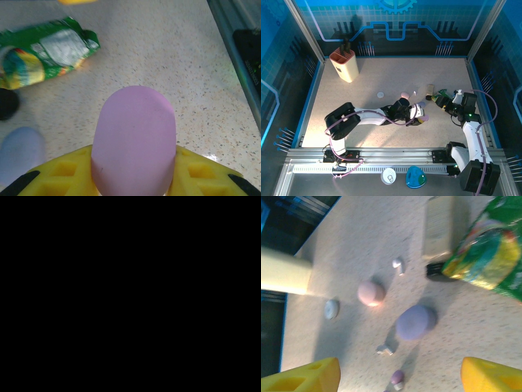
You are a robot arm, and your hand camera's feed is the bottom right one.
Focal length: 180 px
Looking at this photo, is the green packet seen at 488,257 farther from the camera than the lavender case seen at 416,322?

no

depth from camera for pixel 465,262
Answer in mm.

188

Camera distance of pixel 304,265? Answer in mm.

620

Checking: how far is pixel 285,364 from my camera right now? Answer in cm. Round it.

69

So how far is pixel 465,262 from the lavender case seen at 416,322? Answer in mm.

96

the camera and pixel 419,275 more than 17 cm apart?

yes

